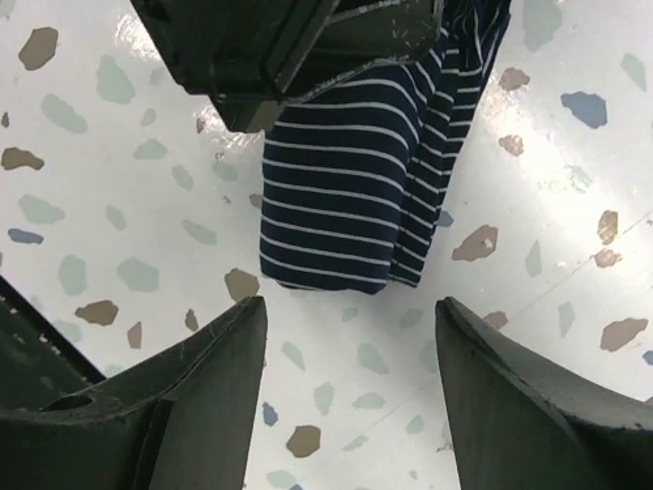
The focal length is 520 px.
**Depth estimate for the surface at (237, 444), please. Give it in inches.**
Approximately 4 inches.

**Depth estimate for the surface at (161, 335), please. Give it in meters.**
0.24 meters, roughly.

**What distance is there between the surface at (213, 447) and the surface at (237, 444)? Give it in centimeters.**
I'd say 2 centimeters.

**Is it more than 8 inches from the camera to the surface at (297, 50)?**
no

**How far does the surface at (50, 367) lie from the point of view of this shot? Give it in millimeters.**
245 millimeters.

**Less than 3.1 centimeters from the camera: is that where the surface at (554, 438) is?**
no

